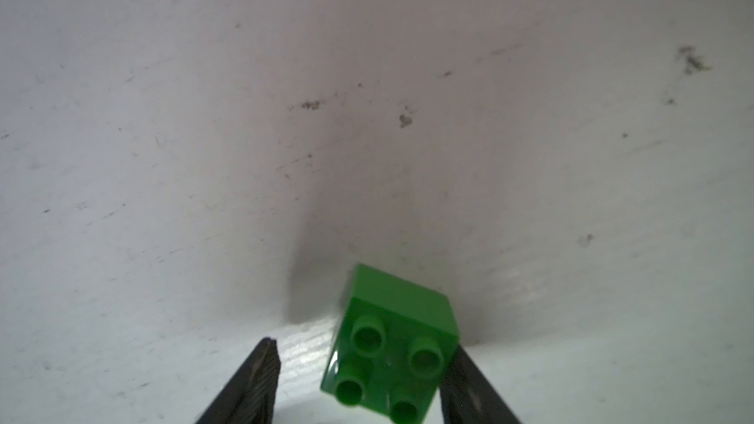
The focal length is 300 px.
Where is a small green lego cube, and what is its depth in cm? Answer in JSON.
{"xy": [396, 342], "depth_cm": 8.2}
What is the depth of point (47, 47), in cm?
9.4
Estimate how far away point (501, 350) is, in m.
0.10
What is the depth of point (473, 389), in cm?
7.2
